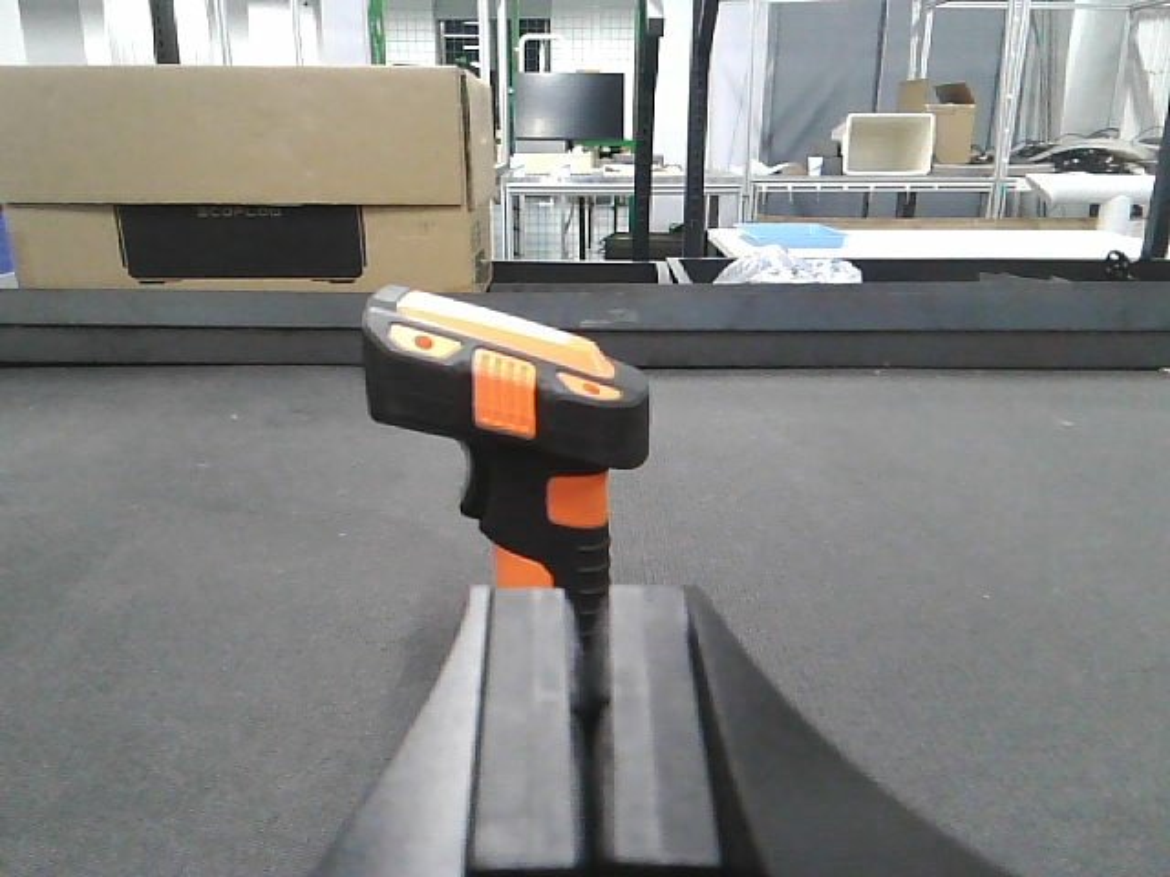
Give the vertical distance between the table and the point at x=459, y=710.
18.7 cm
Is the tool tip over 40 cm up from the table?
no
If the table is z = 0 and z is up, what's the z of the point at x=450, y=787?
18.7 cm
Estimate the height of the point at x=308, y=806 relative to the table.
0.0 cm
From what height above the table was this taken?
24.3 cm
